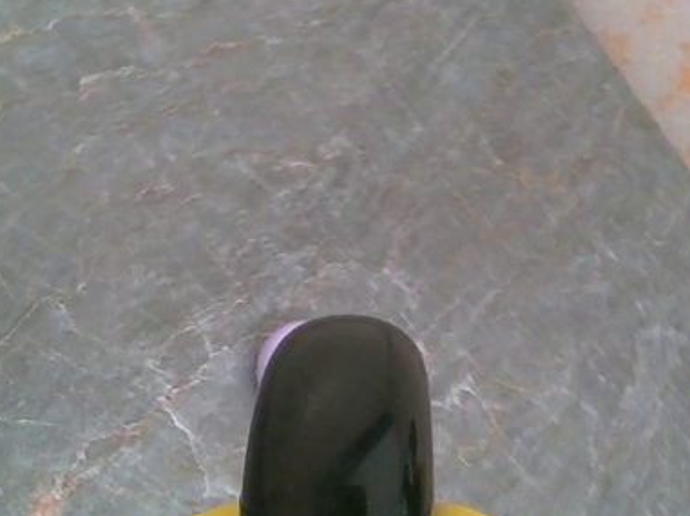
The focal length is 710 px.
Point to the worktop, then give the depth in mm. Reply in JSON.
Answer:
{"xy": [31, 174], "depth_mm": 315}

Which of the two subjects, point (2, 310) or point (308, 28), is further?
point (308, 28)

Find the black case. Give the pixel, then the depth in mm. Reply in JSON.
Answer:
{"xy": [337, 448], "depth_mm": 69}

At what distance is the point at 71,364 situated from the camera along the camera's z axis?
28.1cm

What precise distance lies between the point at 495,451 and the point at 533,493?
0.093ft

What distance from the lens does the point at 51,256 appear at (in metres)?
0.30

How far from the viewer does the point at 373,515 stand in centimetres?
6.6

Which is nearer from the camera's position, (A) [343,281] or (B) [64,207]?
(B) [64,207]

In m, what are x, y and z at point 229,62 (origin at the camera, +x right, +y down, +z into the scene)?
(-0.066, -0.112, 0.411)

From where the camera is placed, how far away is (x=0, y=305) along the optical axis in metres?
0.28

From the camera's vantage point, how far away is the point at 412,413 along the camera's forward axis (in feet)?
0.25

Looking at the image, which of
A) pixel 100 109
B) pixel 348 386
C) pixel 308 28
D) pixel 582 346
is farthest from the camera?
pixel 308 28

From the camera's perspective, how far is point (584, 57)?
2.026 ft

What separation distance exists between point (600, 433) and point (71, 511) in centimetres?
28.6

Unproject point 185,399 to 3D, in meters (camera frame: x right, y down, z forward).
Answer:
(-0.067, 0.060, 0.297)

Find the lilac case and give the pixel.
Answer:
(277, 357)

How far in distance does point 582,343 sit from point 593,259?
0.236 ft

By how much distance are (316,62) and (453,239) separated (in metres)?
0.14

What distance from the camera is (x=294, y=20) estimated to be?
45.8 centimetres

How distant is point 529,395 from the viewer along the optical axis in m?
0.39
